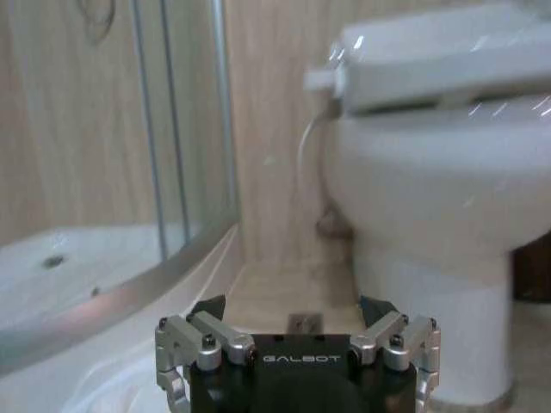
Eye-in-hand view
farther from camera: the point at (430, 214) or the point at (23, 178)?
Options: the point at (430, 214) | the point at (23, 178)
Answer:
the point at (23, 178)
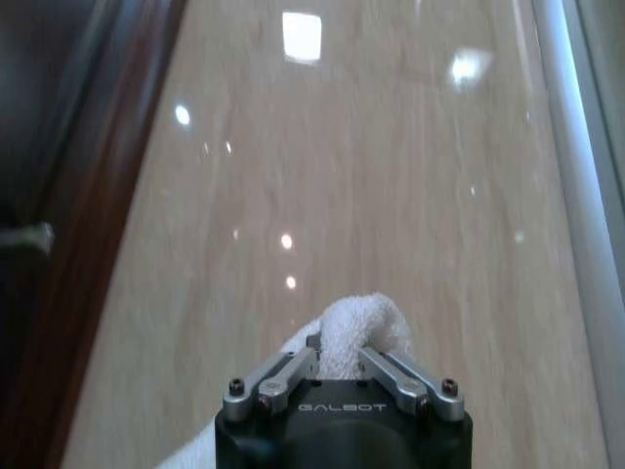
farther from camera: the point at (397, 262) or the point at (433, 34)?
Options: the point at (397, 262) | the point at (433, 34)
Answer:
the point at (433, 34)
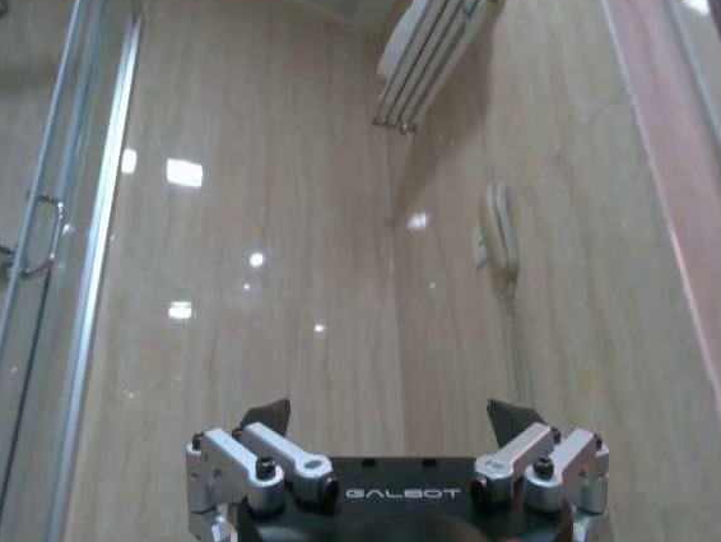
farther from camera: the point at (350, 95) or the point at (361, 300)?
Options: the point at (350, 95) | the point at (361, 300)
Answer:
the point at (350, 95)
